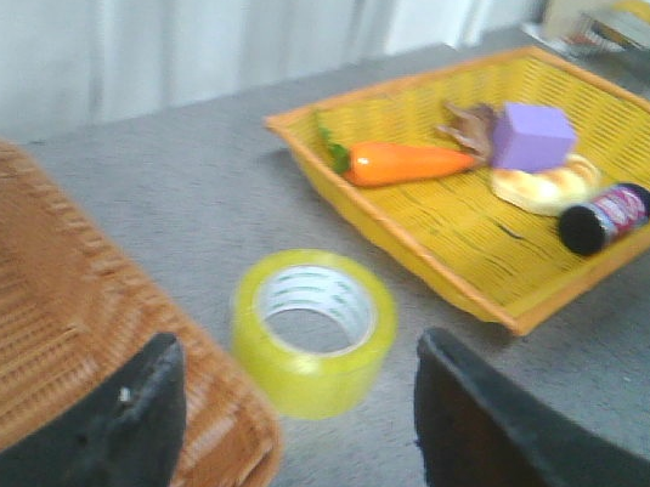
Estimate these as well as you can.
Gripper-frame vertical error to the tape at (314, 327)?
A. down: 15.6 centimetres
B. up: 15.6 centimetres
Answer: A. down: 15.6 centimetres
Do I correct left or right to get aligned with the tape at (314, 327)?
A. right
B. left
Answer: A. right
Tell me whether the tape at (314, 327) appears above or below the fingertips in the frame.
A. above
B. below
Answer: A. above
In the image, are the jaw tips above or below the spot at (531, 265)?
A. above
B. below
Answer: B. below
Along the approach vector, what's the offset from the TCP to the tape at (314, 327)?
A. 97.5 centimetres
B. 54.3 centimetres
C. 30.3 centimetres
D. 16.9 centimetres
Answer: C. 30.3 centimetres
